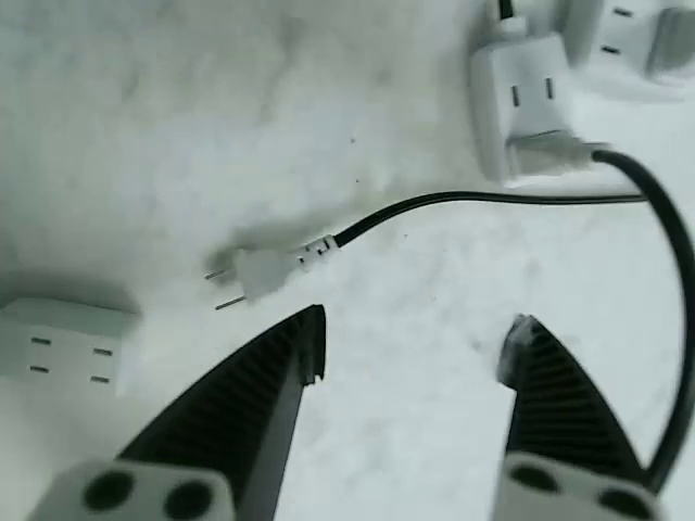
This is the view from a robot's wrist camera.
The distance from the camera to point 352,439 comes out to 21.8 centimeters.
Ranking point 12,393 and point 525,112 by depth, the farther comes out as point 12,393.
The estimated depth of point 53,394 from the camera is 20.4 centimeters.
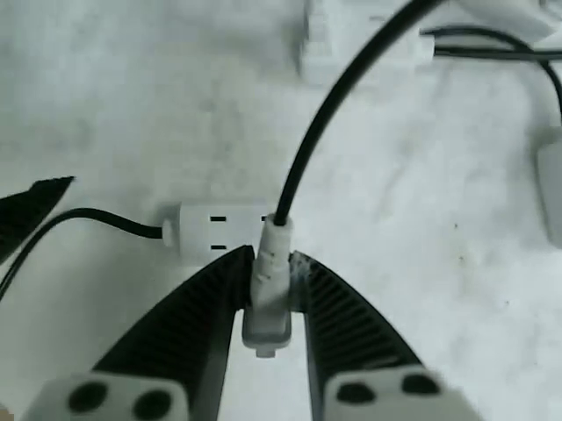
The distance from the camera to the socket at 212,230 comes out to 16.5 centimeters.
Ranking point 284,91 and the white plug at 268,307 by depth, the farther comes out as point 284,91.
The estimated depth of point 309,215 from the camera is 18.4 centimeters.
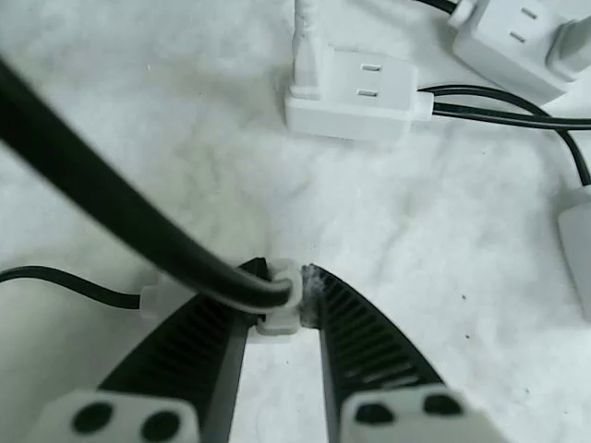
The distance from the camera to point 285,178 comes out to 17.0 centimeters.
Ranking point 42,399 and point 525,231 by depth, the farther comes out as point 525,231.
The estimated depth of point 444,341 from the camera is 16.0 centimeters.
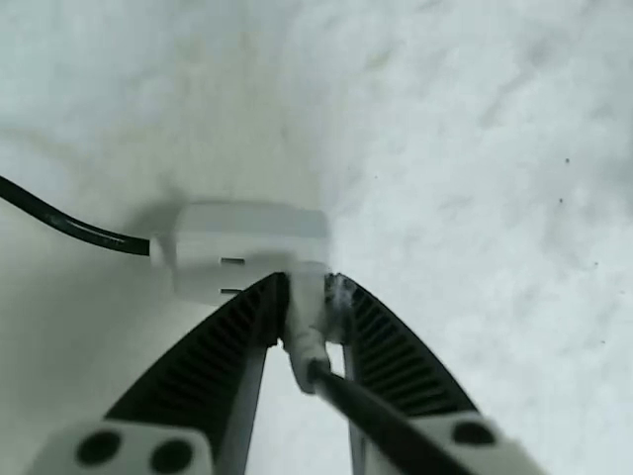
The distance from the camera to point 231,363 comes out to 9.8 centimeters.
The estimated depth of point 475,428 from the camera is 7.9 centimeters.
